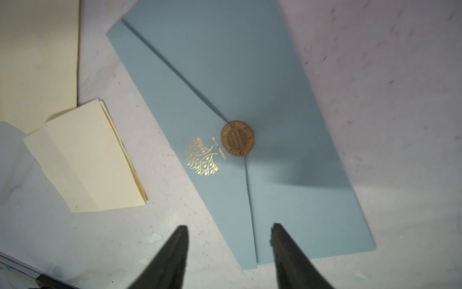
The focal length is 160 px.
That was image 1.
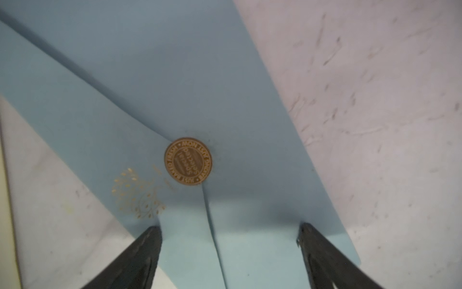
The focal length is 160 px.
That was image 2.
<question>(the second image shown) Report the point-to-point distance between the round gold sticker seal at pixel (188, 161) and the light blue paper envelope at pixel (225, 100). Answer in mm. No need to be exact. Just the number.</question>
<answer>36</answer>
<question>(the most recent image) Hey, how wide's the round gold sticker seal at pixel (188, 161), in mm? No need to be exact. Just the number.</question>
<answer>26</answer>
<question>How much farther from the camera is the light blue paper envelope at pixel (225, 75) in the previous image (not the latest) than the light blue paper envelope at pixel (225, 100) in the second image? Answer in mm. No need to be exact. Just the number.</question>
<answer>31</answer>
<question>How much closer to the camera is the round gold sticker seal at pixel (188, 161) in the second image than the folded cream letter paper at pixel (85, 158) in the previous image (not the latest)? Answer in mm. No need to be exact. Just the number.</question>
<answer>91</answer>
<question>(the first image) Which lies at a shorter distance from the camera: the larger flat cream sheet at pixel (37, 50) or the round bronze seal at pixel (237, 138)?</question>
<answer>round bronze seal</answer>
